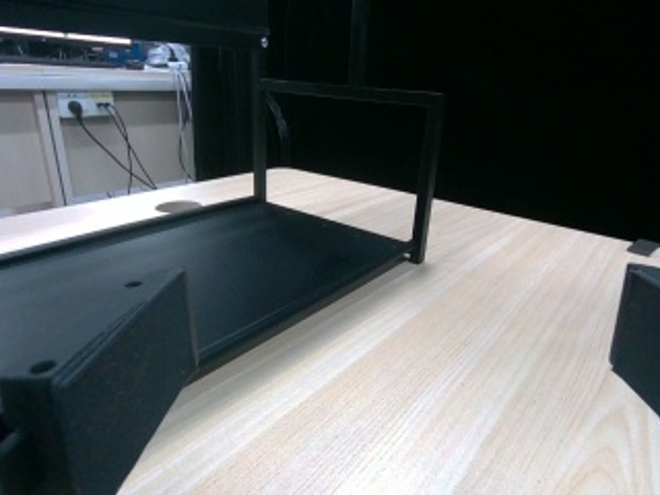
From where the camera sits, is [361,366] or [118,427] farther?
[361,366]

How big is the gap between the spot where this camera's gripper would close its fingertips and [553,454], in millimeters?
119

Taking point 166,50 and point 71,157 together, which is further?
point 166,50

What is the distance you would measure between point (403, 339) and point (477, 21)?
105.5cm

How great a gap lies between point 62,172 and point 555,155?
147.6cm

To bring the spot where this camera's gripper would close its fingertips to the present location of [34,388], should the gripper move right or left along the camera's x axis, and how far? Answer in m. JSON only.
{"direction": "left", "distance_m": 0.057}

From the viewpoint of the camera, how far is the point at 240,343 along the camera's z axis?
9.03 inches

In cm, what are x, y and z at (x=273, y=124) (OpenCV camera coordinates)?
(-17.8, -39.3, 144.6)

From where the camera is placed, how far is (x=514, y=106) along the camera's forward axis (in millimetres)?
1040

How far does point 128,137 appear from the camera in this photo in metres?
1.63

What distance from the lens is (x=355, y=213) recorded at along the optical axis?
1.568 feet

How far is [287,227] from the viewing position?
0.39 metres

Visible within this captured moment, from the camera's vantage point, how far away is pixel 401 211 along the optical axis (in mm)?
491

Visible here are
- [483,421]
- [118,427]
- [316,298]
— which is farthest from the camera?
[316,298]

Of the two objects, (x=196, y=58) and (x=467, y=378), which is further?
(x=196, y=58)

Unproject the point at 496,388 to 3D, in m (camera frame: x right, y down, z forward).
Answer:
(0.080, 0.068, 0.208)

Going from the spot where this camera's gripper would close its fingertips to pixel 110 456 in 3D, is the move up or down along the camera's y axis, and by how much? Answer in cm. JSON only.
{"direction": "down", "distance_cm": 2.5}

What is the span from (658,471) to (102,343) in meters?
0.20

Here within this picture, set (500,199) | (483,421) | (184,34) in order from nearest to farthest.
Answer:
1. (483,421)
2. (184,34)
3. (500,199)

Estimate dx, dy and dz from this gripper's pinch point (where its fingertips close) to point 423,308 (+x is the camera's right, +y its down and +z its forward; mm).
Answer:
(41, 32, 171)

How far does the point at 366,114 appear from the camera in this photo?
1294mm

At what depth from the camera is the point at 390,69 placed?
3.988 feet

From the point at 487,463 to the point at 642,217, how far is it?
39.30 inches

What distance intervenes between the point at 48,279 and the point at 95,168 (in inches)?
56.79

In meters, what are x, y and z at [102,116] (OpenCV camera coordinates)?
(-0.754, -0.437, 1.542)

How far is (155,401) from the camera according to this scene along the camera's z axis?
0.08 meters

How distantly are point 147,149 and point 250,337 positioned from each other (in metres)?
1.63
